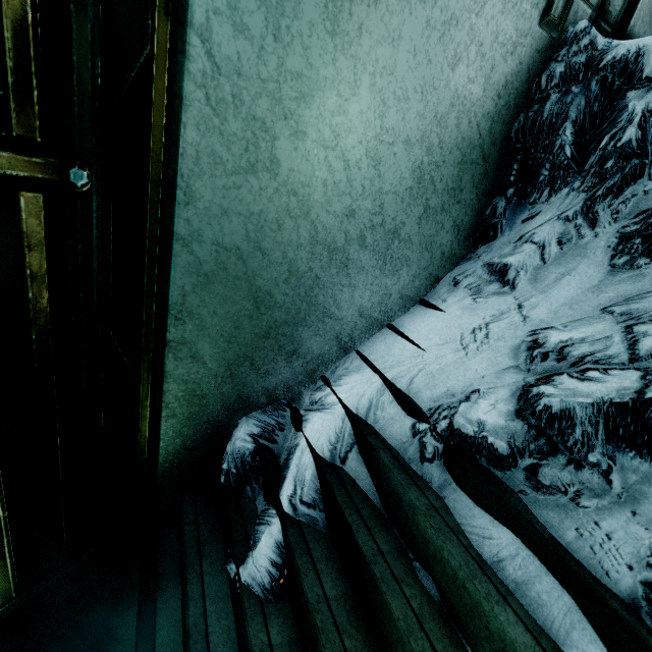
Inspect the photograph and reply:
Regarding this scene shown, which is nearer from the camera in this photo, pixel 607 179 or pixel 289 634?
pixel 289 634

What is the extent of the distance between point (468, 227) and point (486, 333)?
2.03 ft

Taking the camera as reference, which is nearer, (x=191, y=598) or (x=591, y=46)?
(x=191, y=598)

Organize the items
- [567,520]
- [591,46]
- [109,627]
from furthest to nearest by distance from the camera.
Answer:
[591,46] > [109,627] > [567,520]

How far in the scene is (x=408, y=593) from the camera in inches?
35.9

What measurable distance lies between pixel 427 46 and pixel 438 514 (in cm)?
160

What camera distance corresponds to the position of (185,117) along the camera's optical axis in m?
0.99

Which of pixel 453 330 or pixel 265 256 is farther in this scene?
pixel 453 330

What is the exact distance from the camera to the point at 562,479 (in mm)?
875

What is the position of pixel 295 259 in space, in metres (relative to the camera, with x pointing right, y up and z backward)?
(-0.12, 0.27, -1.32)

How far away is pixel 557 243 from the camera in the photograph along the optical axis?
128 centimetres

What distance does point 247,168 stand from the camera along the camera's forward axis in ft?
3.65

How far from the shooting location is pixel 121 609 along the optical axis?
1.24 m

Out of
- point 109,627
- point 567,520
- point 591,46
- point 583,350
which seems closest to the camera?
point 567,520

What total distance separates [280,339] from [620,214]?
1.35 metres

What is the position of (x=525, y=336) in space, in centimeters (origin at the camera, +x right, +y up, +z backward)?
(71, -4, -116)

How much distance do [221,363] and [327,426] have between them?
20.7 inches

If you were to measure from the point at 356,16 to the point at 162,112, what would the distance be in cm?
70

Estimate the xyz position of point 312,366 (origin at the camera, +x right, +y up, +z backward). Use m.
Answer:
(-0.07, -0.20, -1.58)

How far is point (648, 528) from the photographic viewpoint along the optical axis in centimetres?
73

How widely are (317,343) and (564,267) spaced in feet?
3.38

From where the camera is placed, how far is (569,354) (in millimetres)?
995

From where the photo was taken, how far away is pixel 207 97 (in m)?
0.99
